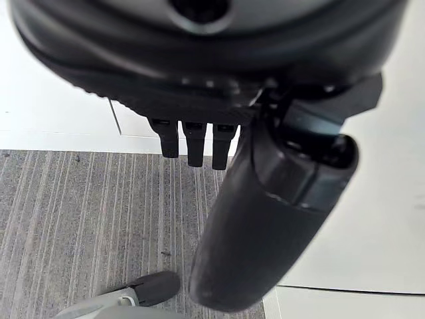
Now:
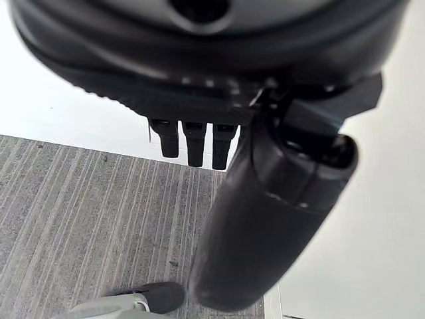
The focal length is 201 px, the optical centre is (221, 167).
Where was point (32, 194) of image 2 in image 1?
[8, 206]
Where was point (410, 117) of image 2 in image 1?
hidden
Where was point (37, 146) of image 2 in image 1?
[3, 155]
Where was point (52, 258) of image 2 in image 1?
[40, 266]
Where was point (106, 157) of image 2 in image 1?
[78, 157]
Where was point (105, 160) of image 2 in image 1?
[78, 160]
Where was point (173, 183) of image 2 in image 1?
[154, 174]
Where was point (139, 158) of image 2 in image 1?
[114, 153]
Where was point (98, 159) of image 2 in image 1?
[70, 160]
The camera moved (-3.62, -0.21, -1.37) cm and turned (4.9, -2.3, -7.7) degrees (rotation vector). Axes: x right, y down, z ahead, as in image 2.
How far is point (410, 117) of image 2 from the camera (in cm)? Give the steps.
In image 1: hidden, so can't triangulate
Depth ≈ 25.3 cm
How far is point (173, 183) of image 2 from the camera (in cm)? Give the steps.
In image 1: (154, 174)
Lens distortion: small
Without the rotation = (154, 174) rotated by (-4.9, 2.3, 7.7) degrees = (161, 183)
Disparity in x = 161 - 173 = -12 px
Pixels from centre = 161 - 221 = -60 px
Depth = (focal length * move right - pixels from centre * move ahead) / disparity = (201 * (-3.62) - (-60) * (-1.37)) / (-12) = (-727.62 - 82.2) / (-12) = -809.82 / (-12) = 67.5 cm
